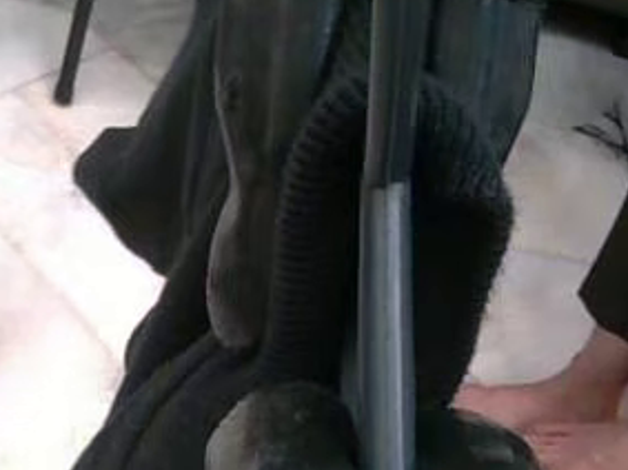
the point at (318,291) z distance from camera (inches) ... 3.9
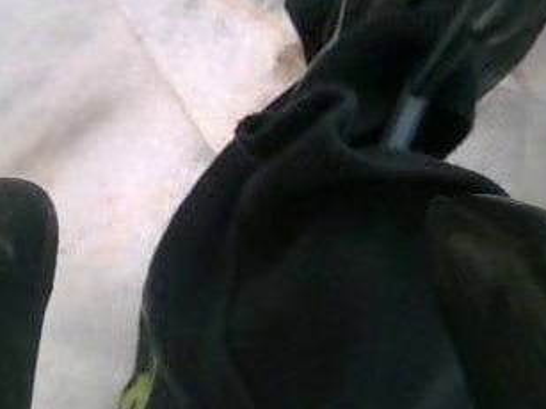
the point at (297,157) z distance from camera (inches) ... 5.3
